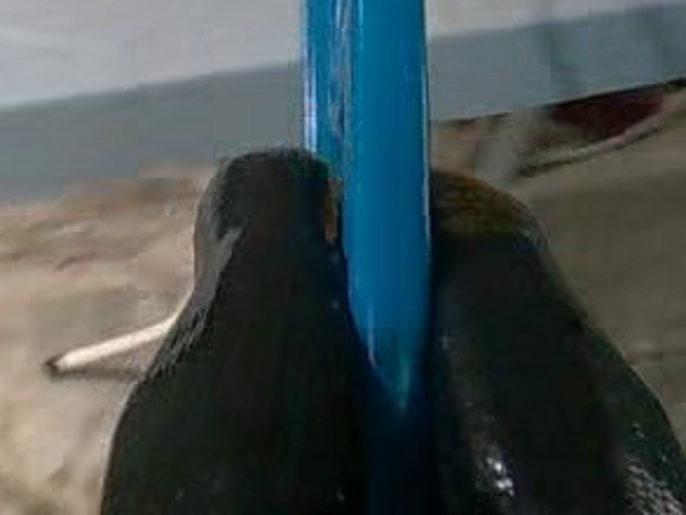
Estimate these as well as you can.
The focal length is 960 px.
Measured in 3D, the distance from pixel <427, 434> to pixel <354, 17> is 3.2 centimetres.
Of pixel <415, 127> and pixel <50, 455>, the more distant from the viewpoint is pixel <50, 455>.
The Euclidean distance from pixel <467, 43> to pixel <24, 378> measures 99.5 centimetres.
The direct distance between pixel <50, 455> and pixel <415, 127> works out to 114.4 centimetres.
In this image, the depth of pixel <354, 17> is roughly 7.3 centimetres.
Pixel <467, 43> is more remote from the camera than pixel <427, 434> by 31.5 centimetres.
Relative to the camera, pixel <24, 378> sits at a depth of 123.4 centimetres.
